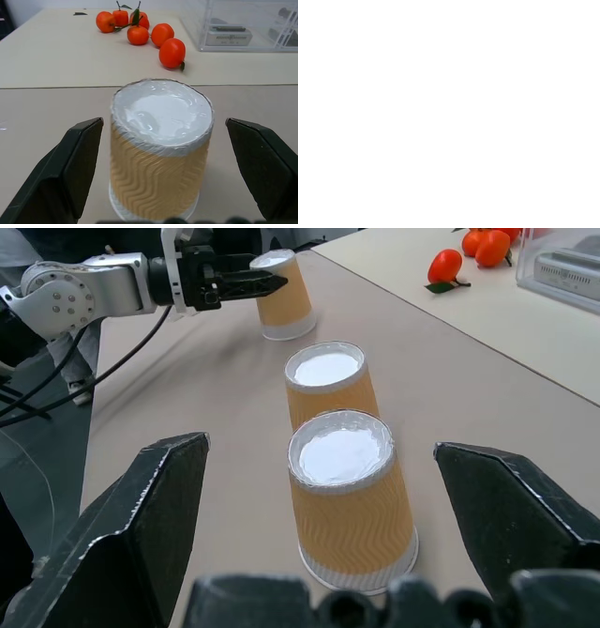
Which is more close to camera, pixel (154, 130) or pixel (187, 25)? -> Pixel (154, 130).
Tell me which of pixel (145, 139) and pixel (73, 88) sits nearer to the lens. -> Pixel (145, 139).
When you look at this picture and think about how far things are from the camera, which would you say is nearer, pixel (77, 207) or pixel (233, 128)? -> Pixel (77, 207).
